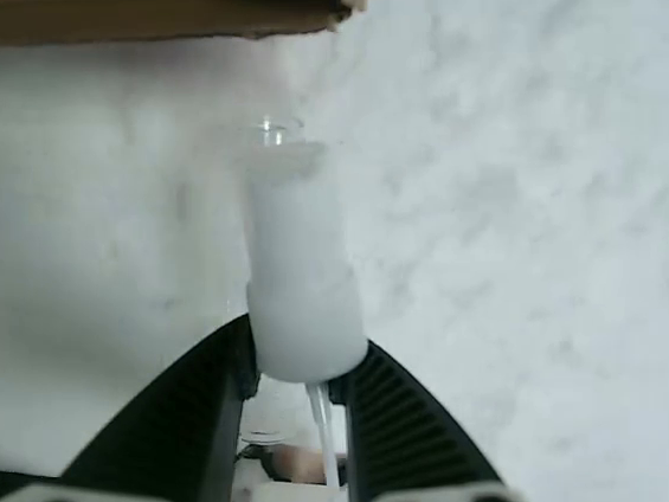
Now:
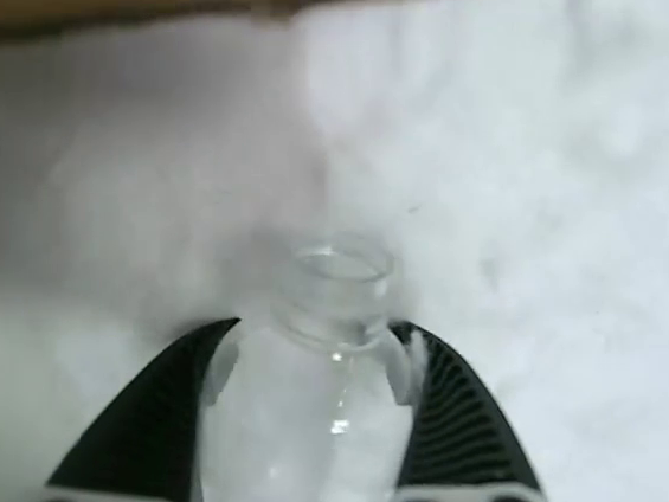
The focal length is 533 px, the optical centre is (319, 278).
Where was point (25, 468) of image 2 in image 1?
[68, 344]
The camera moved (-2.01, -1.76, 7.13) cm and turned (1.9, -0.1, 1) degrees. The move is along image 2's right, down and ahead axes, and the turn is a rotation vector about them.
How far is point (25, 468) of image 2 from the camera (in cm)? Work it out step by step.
Same point in image 1: (68, 344)
Lens distortion: small
With the camera's turn undone = (68, 344) rotated by (-1.9, 0.1, -1) degrees = (69, 366)
Shift in y = 366 - 468 = -102 px
Pixels from centre = 366 - 278 = 88 px
Depth = (focal length * move down - pixels from centre * move ahead) / shift = (533 * (-1.76) - 88 * 7.13) / (-102) = (-938.08 - 627.44) / (-102) = -1565.52 / (-102) = 15.3 cm
